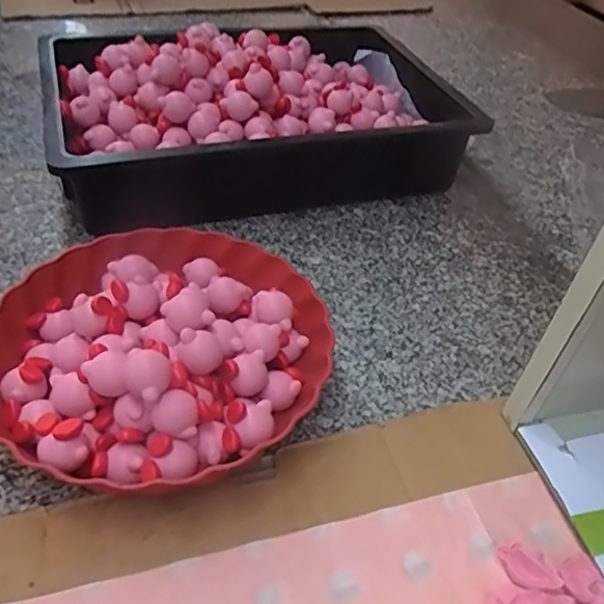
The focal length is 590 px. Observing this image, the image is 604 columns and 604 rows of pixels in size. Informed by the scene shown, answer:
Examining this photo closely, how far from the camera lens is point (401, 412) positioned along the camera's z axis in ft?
1.47

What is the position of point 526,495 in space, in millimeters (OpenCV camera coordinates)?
(151, 130, 396)

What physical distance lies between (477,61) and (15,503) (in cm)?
91.9

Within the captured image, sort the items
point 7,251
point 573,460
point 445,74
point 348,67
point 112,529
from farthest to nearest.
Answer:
point 445,74 > point 348,67 > point 7,251 > point 573,460 > point 112,529

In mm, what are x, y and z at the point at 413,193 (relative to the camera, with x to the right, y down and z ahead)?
(126, -122, 663)

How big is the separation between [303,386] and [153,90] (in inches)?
13.92

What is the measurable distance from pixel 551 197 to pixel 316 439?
44.2cm

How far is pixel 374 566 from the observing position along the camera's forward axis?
35.5cm

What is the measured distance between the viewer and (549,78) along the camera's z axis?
926 millimetres

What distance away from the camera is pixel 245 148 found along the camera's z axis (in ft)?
1.76

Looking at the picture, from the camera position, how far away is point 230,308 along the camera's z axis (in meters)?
0.47

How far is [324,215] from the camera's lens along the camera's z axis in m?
0.62

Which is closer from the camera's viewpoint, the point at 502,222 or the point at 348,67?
the point at 502,222

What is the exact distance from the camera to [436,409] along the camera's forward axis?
0.45 meters

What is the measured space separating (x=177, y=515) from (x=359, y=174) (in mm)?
395

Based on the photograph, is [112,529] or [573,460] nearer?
[112,529]

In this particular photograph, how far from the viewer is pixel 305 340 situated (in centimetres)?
45.4

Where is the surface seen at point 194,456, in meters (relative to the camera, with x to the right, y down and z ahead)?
(-0.066, 0.095, 0.362)

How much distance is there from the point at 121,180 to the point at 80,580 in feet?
1.07

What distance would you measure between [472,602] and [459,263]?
327 millimetres

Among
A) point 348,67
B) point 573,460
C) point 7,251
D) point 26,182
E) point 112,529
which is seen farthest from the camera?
point 348,67

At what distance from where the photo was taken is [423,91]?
685mm

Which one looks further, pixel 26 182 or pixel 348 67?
pixel 348 67
